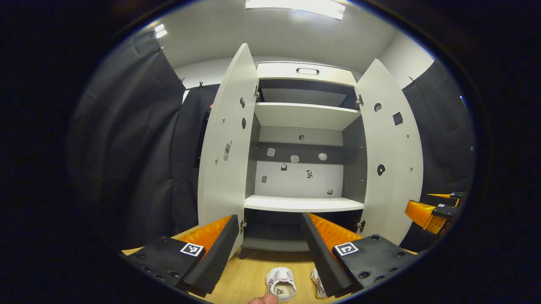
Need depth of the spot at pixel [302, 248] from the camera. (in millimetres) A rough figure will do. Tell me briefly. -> Its depth is about 392 mm.
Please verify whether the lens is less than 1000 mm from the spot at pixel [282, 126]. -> yes
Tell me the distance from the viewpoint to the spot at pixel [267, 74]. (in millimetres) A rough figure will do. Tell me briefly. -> About 538 mm from the camera.
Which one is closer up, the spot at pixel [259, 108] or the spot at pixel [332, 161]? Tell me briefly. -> The spot at pixel [259, 108] sits closer.
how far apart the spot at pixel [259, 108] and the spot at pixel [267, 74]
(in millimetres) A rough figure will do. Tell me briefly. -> approx 203 mm
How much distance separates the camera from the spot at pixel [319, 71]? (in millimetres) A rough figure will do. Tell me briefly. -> It's 500 mm away.
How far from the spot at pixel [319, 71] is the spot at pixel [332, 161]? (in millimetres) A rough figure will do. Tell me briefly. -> About 542 mm apart.
